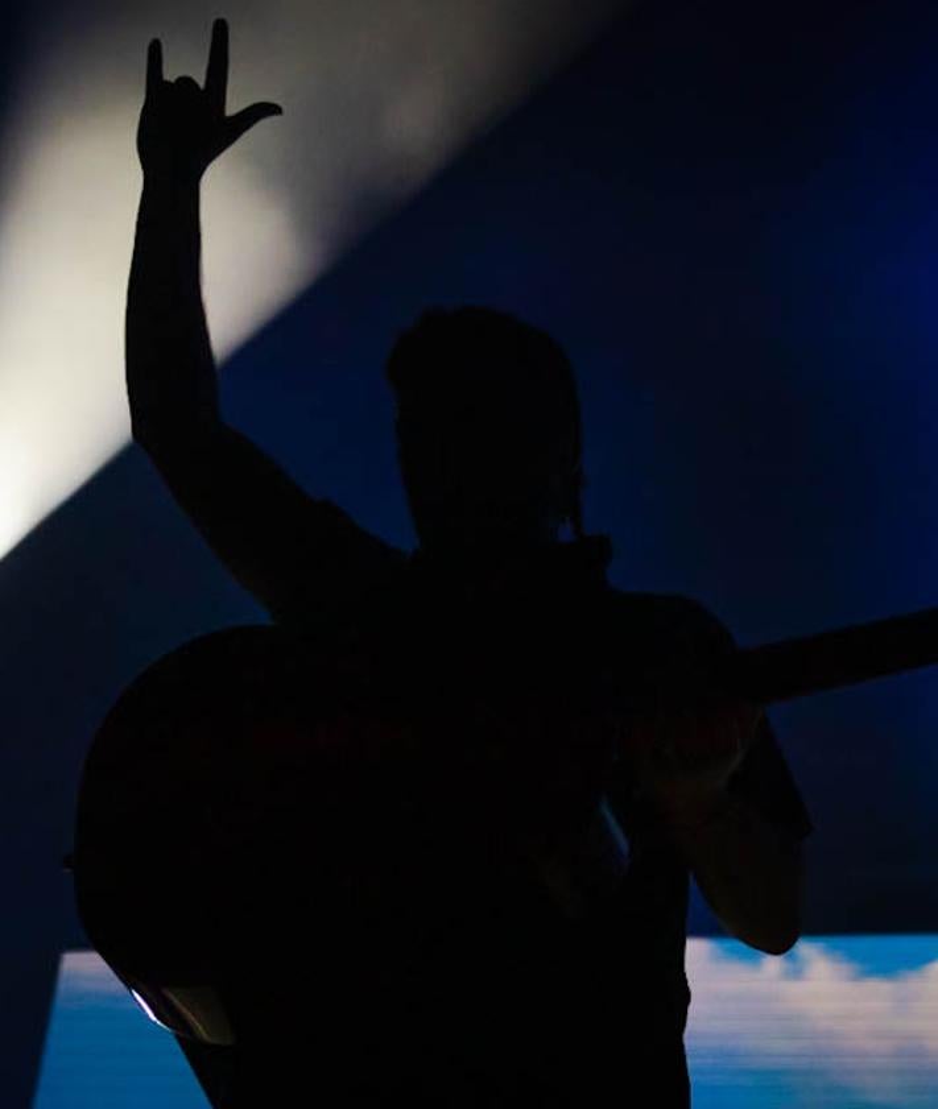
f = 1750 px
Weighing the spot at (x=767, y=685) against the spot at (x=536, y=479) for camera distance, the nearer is the spot at (x=767, y=685).
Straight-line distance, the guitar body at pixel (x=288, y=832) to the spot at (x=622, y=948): 0.33 m.
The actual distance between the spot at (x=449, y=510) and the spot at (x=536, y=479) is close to 0.10 m.
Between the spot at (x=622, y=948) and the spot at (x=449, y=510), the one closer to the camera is the spot at (x=622, y=948).
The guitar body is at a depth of 1.67 m.
